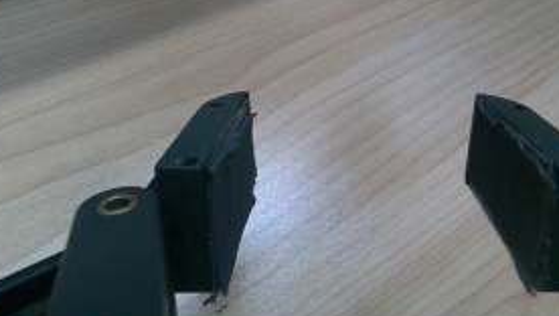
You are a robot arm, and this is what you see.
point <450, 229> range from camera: 0.152 meters
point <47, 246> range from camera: 0.136 meters
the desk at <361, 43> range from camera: 0.187 meters
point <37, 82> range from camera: 0.159 meters
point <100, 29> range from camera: 0.173 meters
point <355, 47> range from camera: 0.186 meters
